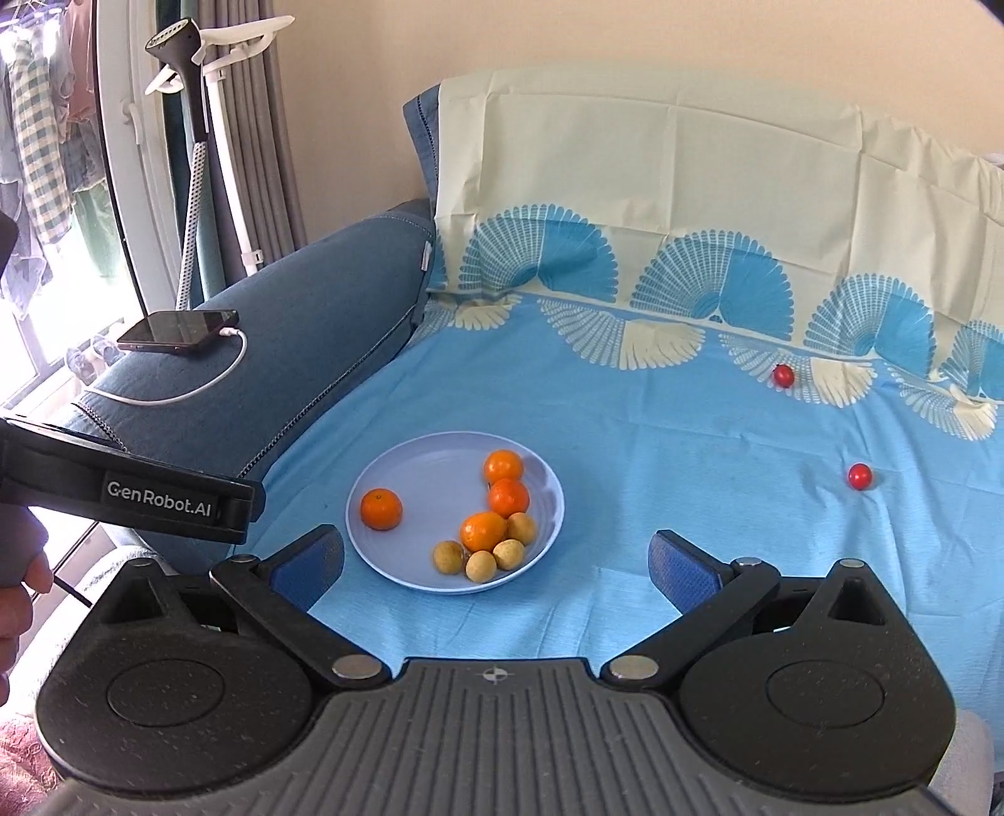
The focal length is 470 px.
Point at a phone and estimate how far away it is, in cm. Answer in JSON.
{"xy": [169, 332], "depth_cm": 40.1}
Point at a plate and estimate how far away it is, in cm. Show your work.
Location: (433, 474)
Endpoints: (346, 513), (563, 513)
Span in pixels = 563 - 346 = 217 px
True span ~ 19.4 cm
Distance from the camera = focal length * true span / span in pixels = 470 * 19.4 / 217 = 42.0 cm
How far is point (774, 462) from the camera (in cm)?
45.6
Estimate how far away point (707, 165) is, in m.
0.581
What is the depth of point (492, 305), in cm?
73.8
